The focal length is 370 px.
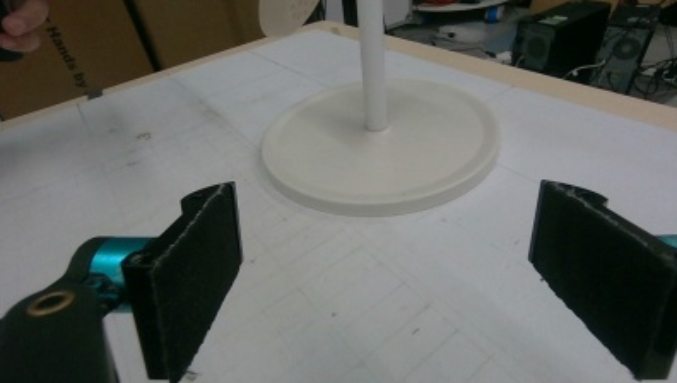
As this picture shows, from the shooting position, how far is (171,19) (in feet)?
5.014

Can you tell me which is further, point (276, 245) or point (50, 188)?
point (50, 188)

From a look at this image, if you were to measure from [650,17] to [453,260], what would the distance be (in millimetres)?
1739

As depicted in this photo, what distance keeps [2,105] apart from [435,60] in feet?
5.474

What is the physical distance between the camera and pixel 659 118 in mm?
315

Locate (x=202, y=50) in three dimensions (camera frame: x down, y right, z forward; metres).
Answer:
(-0.627, -0.604, 1.649)

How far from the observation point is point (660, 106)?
33.3 centimetres

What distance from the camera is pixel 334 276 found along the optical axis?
0.725 ft

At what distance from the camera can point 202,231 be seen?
8.2 centimetres

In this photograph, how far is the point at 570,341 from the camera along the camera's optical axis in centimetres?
16.9

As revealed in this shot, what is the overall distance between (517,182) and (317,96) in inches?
8.78

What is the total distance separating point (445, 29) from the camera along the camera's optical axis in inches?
100.12

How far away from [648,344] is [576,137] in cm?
27.9

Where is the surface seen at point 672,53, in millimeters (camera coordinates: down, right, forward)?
(-707, 1716, 1856)

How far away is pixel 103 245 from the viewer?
77mm

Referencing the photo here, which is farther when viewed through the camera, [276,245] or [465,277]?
[276,245]

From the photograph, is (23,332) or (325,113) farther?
(325,113)
